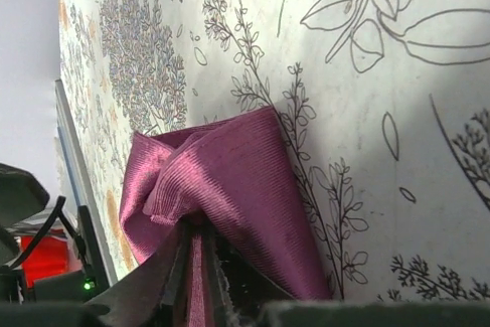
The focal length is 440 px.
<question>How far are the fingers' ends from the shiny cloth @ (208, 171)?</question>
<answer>About 4 centimeters from the shiny cloth @ (208, 171).</answer>
